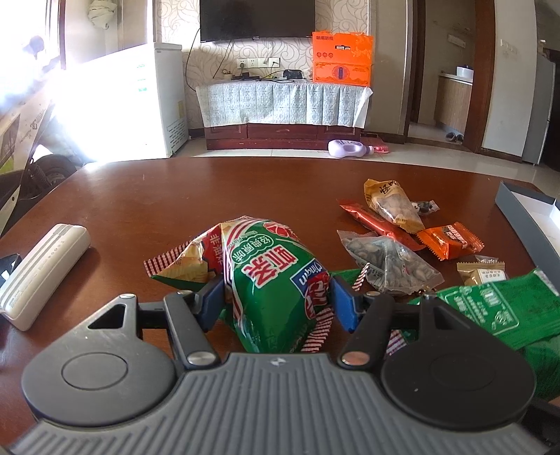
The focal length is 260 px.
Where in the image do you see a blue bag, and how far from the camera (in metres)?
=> not in frame
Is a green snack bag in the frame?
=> yes
